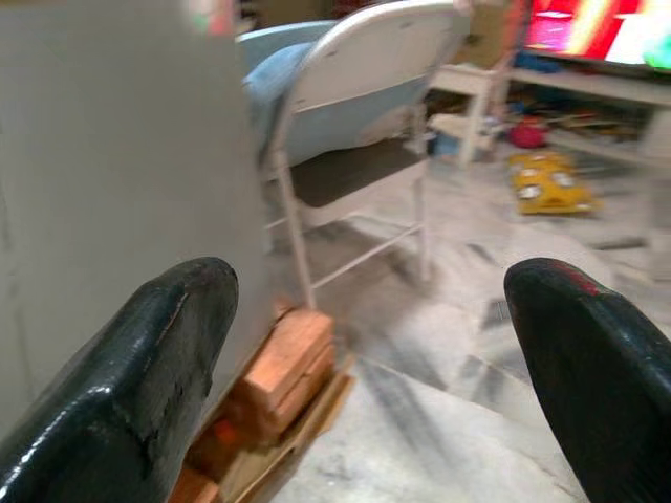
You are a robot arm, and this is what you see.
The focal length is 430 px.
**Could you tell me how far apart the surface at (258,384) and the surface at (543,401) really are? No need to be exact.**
0.72m

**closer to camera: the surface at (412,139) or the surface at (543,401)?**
The surface at (543,401)

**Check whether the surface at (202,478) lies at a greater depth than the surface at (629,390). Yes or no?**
Yes

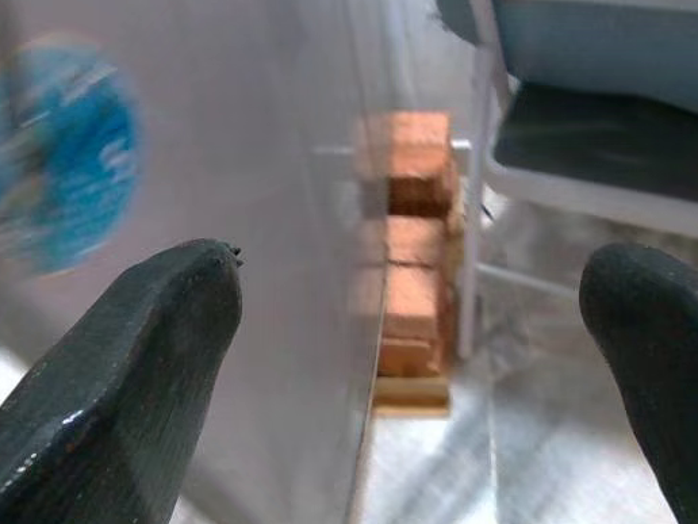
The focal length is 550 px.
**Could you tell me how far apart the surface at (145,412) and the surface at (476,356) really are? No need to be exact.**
0.87m

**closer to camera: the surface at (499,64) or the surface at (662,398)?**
The surface at (662,398)

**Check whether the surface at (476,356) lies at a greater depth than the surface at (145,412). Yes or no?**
Yes

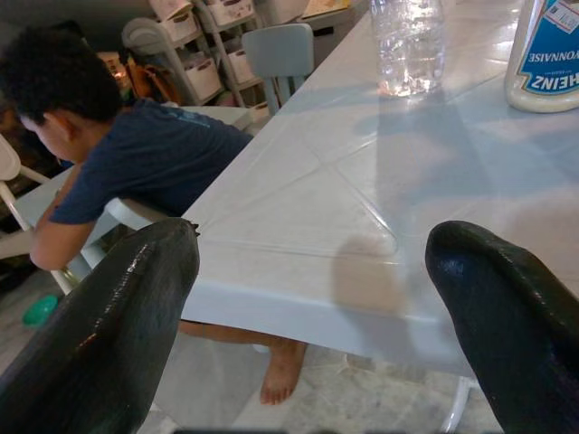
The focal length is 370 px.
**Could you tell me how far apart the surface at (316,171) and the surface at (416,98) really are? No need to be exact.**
0.14m

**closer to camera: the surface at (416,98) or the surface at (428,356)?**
The surface at (428,356)

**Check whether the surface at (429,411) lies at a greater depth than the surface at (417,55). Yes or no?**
Yes

